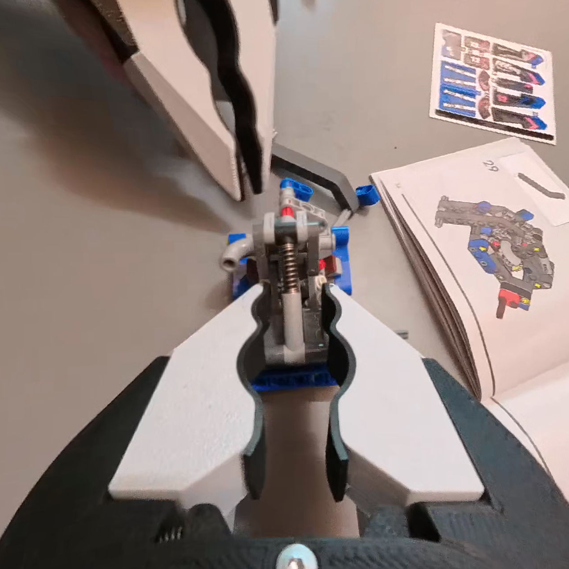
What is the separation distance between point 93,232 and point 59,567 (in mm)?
161

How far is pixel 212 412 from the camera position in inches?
2.99

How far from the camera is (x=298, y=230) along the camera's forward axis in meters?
0.134

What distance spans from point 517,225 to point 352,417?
0.175 meters

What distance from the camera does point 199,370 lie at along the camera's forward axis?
8.8 centimetres

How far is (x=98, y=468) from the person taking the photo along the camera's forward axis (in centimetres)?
6.4

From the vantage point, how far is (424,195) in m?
0.204

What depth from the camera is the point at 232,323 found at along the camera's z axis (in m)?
0.106

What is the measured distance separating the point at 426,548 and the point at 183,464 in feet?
0.142

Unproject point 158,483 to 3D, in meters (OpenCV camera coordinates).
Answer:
(-0.023, 0.036, 0.061)

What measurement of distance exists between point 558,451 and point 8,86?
0.330 meters

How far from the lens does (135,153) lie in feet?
0.659

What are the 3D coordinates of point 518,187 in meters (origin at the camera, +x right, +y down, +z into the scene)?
(0.135, -0.054, 0.208)

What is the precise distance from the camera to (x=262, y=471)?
0.249 ft

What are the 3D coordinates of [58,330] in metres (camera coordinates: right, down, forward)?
(-0.103, 0.022, 0.165)

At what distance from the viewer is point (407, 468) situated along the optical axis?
63 millimetres
